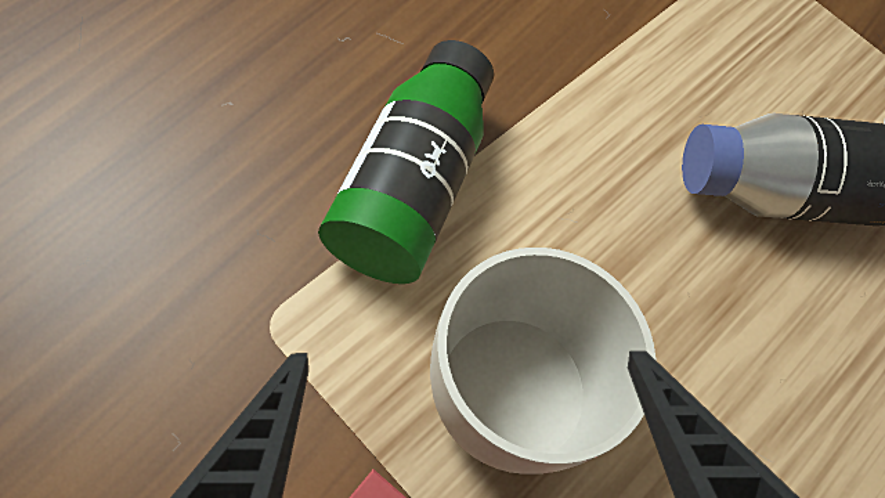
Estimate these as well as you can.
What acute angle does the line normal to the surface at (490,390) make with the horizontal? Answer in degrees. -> around 90°
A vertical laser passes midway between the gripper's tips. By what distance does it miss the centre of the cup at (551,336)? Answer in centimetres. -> around 4.1cm
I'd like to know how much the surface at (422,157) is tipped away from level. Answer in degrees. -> around 13°
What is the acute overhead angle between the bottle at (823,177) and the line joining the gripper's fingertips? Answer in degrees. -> around 1°
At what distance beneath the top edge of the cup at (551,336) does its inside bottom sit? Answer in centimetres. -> around 5.1cm
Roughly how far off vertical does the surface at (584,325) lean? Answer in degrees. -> around 8°
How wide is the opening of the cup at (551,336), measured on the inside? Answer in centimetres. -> around 6.7cm
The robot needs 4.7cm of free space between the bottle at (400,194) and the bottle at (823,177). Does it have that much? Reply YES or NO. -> YES
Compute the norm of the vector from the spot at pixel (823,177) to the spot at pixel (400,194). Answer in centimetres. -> around 17.5cm
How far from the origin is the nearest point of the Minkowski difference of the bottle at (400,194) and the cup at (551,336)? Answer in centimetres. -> around 1.9cm
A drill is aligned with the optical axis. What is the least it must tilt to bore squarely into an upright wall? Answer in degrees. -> around 64°
